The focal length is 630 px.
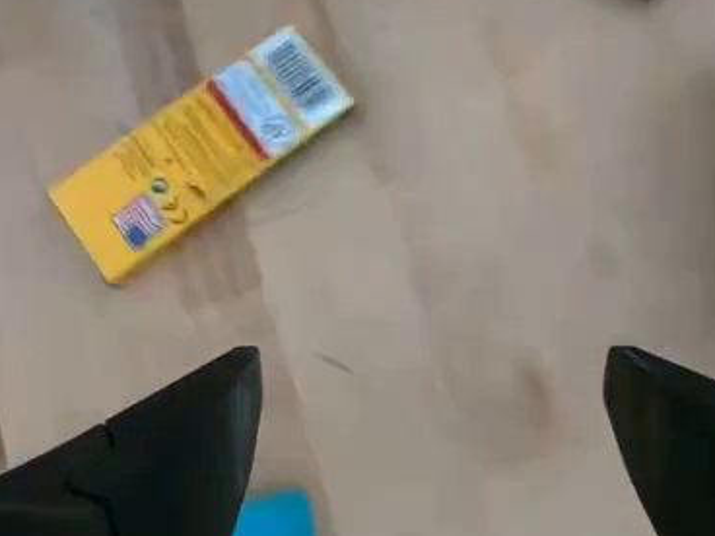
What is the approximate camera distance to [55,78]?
22.1 centimetres

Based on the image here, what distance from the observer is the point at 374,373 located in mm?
206

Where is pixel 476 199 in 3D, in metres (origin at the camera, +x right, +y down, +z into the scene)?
(0.040, -0.023, 0.211)

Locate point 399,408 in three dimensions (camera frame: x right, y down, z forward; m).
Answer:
(0.014, 0.045, 0.204)

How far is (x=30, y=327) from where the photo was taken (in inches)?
8.33

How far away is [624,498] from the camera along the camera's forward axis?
199 mm

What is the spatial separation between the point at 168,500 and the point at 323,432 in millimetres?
136

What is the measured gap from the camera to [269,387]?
0.21 meters

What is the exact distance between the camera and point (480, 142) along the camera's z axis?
213 mm

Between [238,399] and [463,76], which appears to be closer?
[238,399]

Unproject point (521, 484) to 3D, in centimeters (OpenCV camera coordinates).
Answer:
(5.2, 6.9, 20.0)

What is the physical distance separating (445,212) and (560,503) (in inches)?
3.96

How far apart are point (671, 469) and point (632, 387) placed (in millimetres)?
14

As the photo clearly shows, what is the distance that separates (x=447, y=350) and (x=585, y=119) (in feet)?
0.30

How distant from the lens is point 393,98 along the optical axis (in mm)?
216

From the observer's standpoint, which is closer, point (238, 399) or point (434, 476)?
point (238, 399)

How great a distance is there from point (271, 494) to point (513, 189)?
126mm

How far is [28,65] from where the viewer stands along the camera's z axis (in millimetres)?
222

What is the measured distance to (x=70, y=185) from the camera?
21.0 centimetres

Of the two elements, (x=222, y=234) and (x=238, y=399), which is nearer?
(x=238, y=399)

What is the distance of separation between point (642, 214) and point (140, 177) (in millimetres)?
166
